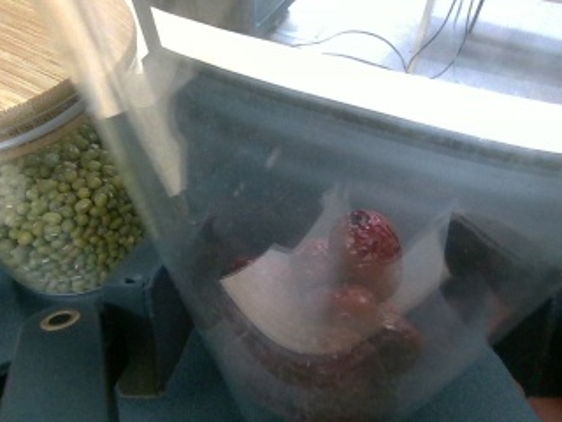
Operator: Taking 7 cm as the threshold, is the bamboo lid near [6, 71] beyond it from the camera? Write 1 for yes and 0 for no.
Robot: 1
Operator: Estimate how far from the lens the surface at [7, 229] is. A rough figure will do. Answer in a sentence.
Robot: I'd say 12 cm.
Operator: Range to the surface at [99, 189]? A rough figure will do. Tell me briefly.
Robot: Depth: 12 cm.
